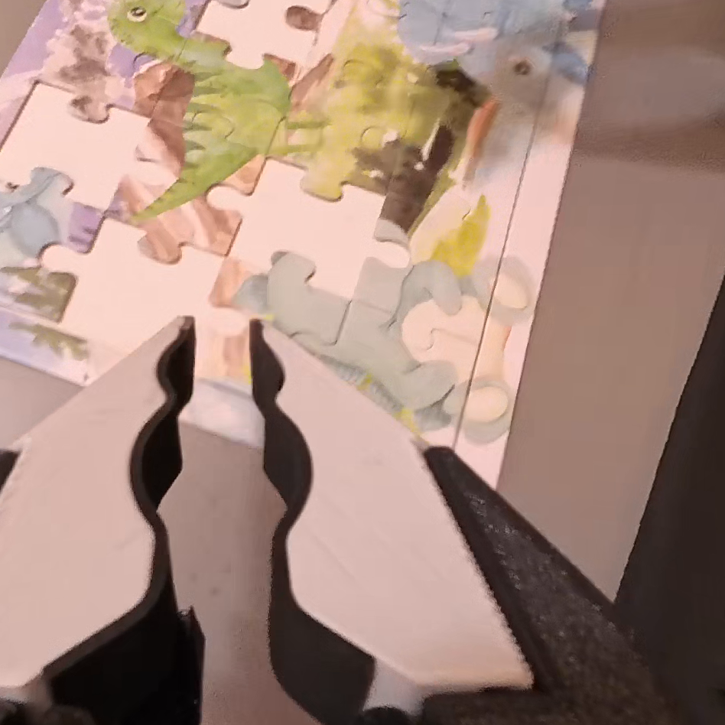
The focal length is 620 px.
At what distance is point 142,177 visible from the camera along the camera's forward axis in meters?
0.216

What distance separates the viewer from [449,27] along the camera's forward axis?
27.2 centimetres

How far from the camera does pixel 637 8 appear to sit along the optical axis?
300 millimetres

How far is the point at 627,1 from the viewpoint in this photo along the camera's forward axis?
300mm

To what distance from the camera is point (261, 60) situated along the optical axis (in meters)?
0.246

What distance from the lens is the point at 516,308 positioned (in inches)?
9.26

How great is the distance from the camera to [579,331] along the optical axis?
238 mm

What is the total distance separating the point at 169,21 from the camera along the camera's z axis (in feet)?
0.790

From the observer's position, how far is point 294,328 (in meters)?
0.212
